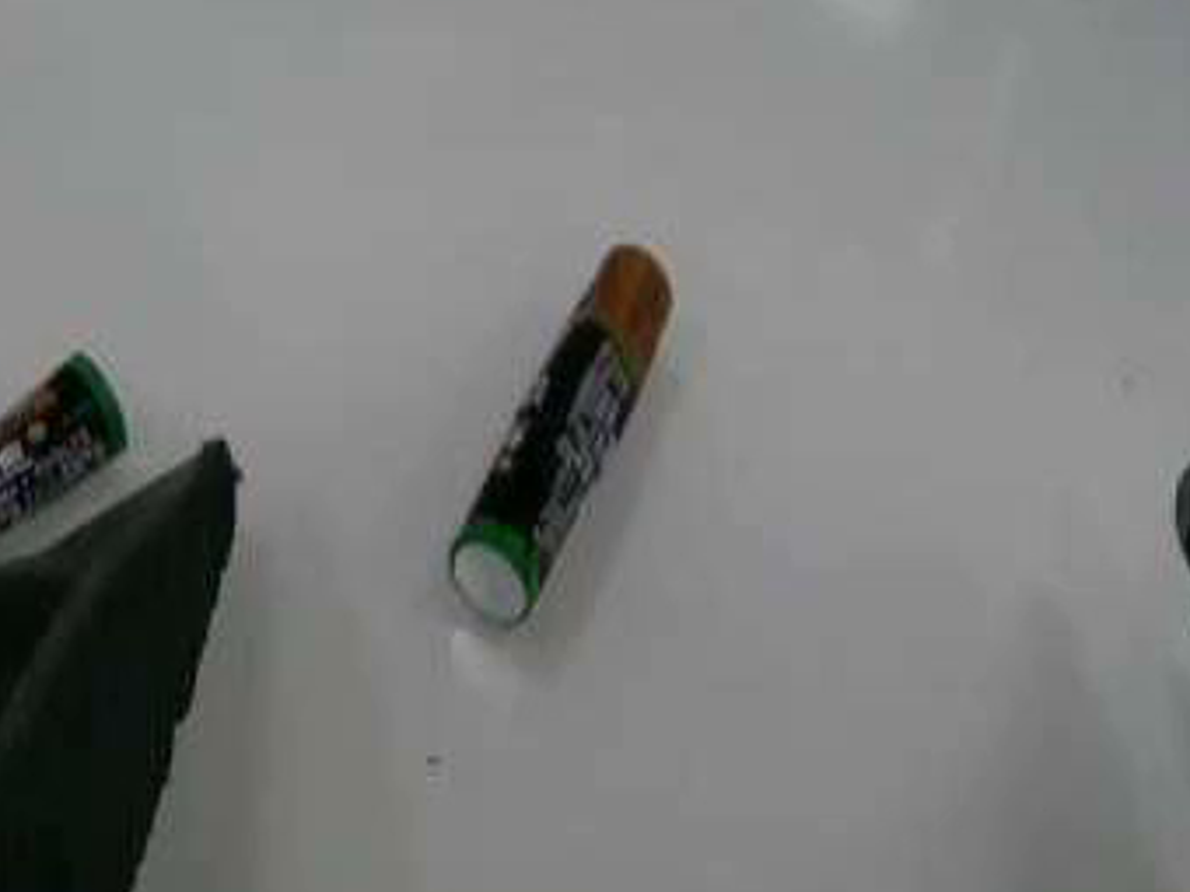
How long is the small battery @ [568, 425], measured along its longest visible side? Answer: 4.1 cm
Please report the distance between the lens and the small battery @ [568, 425]. Answer: 11.6 cm
